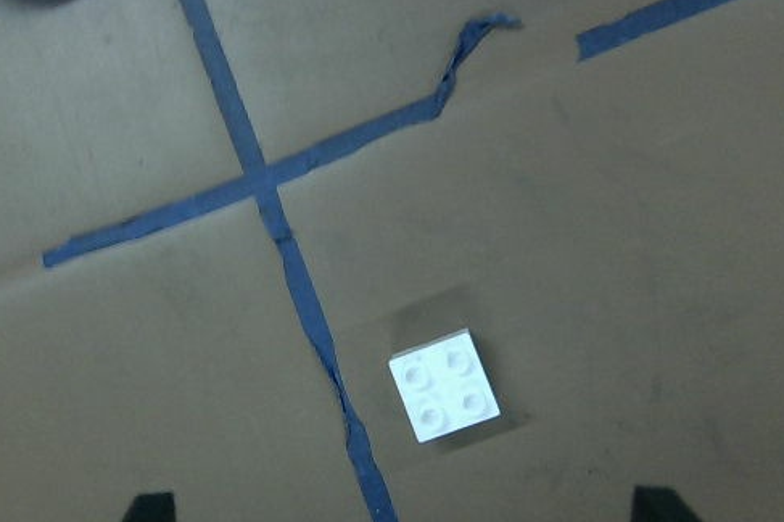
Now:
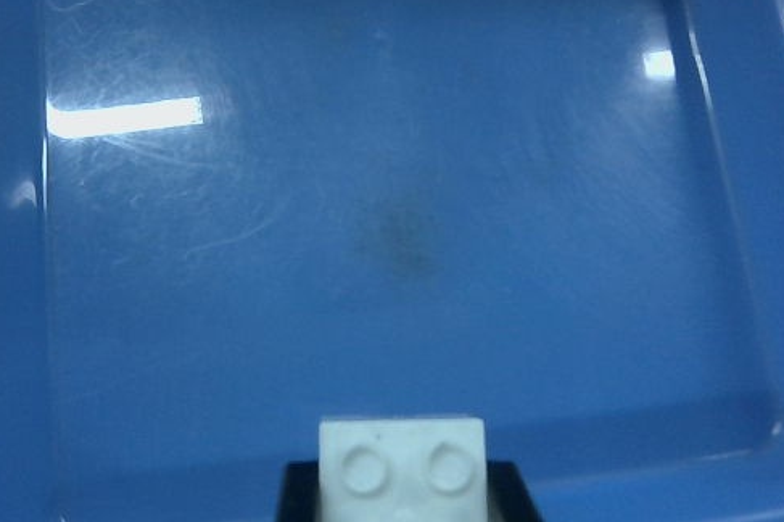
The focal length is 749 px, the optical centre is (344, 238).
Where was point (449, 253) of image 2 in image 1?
out of view
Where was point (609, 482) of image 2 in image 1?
out of view
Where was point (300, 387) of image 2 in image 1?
out of view
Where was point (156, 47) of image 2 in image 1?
out of view
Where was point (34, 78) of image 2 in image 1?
out of view
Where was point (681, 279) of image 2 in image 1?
out of view
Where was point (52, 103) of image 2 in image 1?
out of view
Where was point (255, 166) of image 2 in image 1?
out of view
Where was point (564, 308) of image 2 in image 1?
out of view
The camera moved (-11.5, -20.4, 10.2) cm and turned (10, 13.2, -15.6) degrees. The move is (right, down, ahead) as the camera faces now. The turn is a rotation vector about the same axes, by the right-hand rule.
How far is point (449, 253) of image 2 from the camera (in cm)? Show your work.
Same point in image 1: out of view, so can't triangulate
Depth by eye ≈ 23.5 cm
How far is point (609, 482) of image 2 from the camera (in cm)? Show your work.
Same point in image 1: out of view, so can't triangulate
Depth by eye ≈ 22.3 cm
